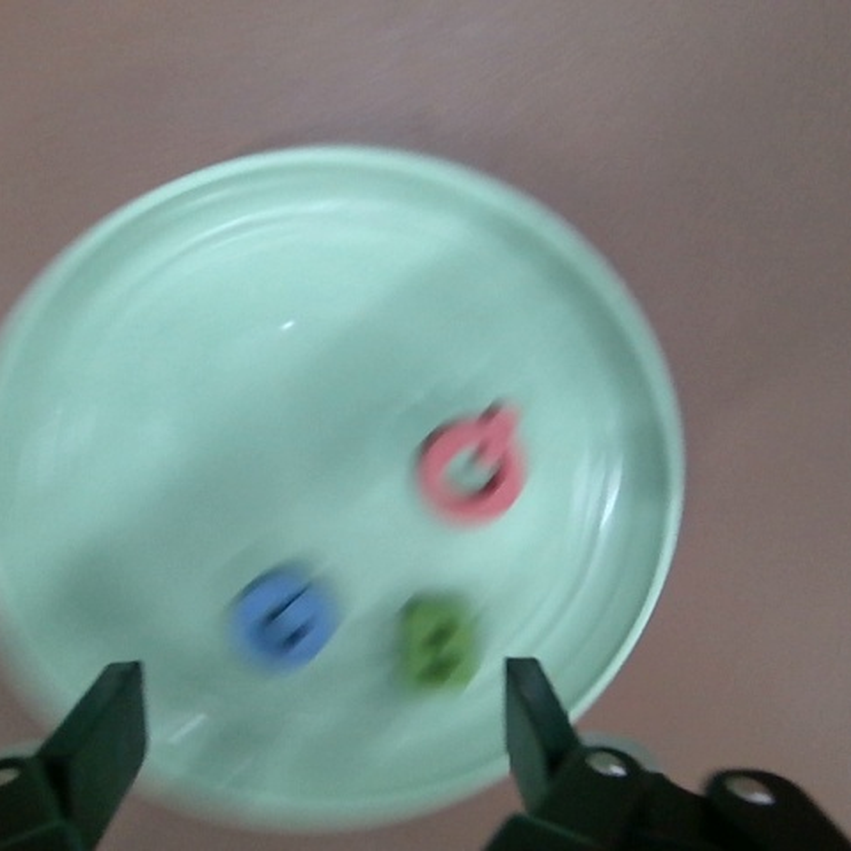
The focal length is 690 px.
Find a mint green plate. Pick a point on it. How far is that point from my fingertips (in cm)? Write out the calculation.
Where the fingertips would meet: pixel (324, 678), depth ≈ 16.4 cm
Mint green plate: pixel (206, 403), depth ≈ 20.3 cm
Forward = object depth - fingertip depth = 20.3 - 16.4 = 3.9 cm
Right of the fingertips ≈ -3.7 cm
Down from the fingertips ≈ -6.7 cm
Total distance = √(forward² + right² + down²) = √(3.9² + (-3.7)² + (-6.7)²) = 8.6 cm
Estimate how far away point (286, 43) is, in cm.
18.3
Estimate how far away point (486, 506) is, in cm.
21.5
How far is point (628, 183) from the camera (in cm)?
19.9
